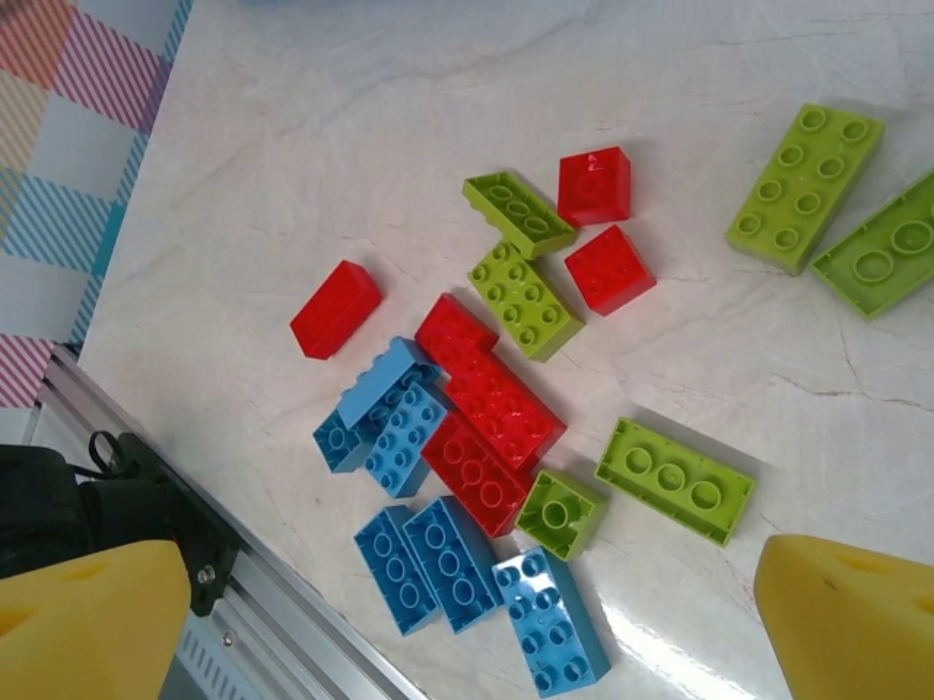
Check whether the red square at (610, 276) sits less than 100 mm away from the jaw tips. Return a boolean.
False
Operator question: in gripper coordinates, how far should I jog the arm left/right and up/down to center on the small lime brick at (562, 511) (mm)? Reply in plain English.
To center the small lime brick at (562, 511) on the tool axis, the gripper moves 48 mm to the right and 124 mm down.
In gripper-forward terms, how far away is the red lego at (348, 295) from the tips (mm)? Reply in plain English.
In the pointing direction, the distance still to close between the jaws and the red lego at (348, 295) is 280 mm.
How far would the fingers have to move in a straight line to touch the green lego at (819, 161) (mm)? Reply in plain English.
Measured at the fingertips, my distance to the green lego at (819, 161) is 233 mm.
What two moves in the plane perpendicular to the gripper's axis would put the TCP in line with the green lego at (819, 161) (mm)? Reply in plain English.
In the tool frame, pointing the fingers straight at the green lego at (819, 161) calls for a shift of 146 mm to the right and 40 mm up.
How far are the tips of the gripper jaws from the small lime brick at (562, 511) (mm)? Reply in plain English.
Measured at the fingertips, my distance to the small lime brick at (562, 511) is 202 mm.
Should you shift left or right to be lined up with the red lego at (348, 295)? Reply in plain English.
To grasp the red lego at (348, 295), the jaws have to slide left.
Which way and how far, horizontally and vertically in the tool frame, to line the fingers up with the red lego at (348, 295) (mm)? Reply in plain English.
The sideways and vertical offset from the gripper's axis to the red lego at (348, 295) is 75 mm to the left and 58 mm down.
